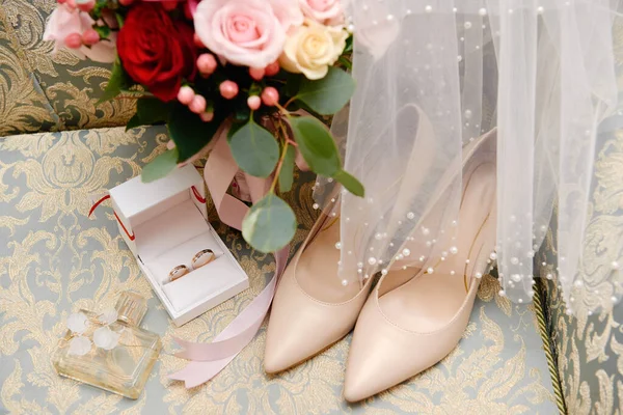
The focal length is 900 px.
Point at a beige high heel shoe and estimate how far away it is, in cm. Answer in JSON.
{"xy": [425, 298], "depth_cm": 68.3}
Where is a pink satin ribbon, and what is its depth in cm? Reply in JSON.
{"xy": [261, 303], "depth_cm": 68.3}
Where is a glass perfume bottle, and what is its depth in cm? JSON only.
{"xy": [109, 348], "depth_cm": 64.7}
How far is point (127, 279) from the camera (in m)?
0.691
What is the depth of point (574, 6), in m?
0.582
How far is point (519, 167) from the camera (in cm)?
59.3
